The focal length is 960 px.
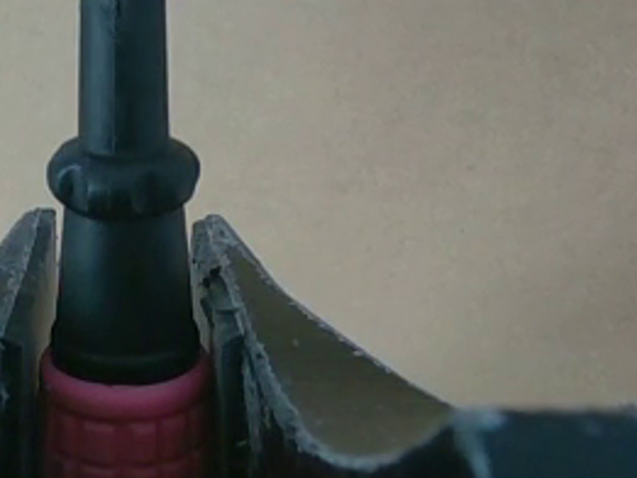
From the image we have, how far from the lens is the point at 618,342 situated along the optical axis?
0.316 metres

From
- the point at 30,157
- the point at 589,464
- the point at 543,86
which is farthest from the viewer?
the point at 30,157

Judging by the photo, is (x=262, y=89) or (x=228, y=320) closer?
(x=228, y=320)

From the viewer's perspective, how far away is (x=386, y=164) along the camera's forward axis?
32.2 centimetres

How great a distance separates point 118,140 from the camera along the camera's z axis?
0.103 m

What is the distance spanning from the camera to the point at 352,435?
75 mm

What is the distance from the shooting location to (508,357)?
326 millimetres

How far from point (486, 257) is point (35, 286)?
0.225 metres

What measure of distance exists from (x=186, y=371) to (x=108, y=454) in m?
0.013

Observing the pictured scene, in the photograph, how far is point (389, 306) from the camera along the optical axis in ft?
1.089

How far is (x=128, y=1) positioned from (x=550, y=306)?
24.2 cm

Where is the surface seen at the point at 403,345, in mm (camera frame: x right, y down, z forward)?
(27, 34, 334)

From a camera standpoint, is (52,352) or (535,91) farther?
(535,91)

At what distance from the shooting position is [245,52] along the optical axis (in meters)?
0.326

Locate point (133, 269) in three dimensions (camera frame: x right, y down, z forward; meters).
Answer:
(-0.021, 0.003, 0.105)

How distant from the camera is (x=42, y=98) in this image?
1.147ft

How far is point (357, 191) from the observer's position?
0.327 m

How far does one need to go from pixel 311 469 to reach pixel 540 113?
0.261 meters

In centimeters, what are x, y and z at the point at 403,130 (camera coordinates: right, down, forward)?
(2.7, -3.6, 31.9)

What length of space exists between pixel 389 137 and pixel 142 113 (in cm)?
22.3

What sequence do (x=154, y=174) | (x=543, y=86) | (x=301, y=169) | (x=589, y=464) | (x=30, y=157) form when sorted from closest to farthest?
(x=589, y=464), (x=154, y=174), (x=543, y=86), (x=301, y=169), (x=30, y=157)

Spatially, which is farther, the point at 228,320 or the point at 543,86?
the point at 543,86
